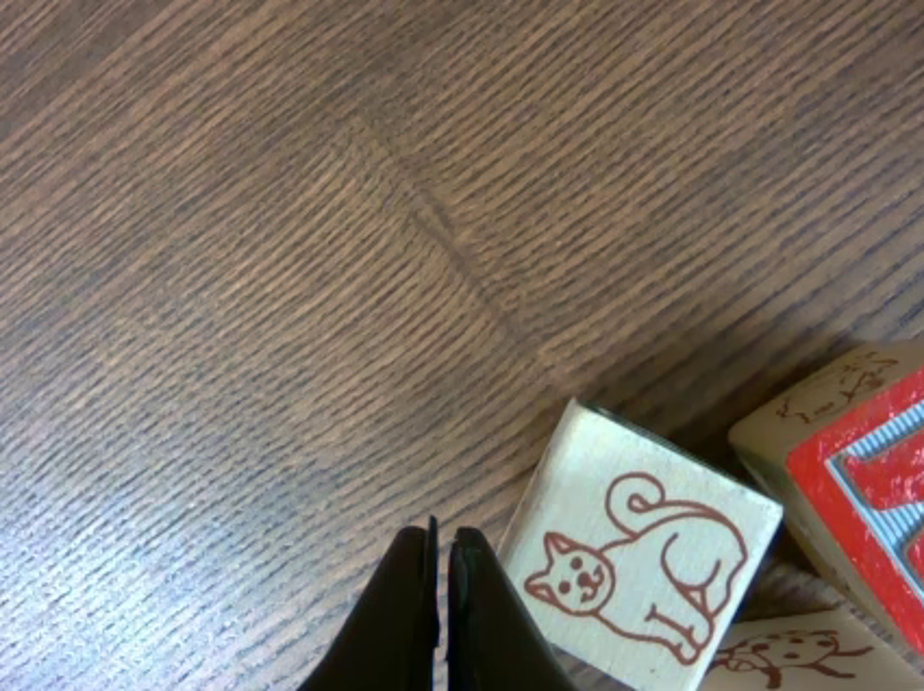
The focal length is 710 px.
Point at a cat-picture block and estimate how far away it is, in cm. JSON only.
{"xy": [638, 535], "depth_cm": 9.2}
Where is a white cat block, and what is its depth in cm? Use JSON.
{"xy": [812, 652], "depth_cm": 10.1}
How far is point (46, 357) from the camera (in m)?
0.142
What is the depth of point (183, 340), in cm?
13.7
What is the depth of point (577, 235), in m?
0.127
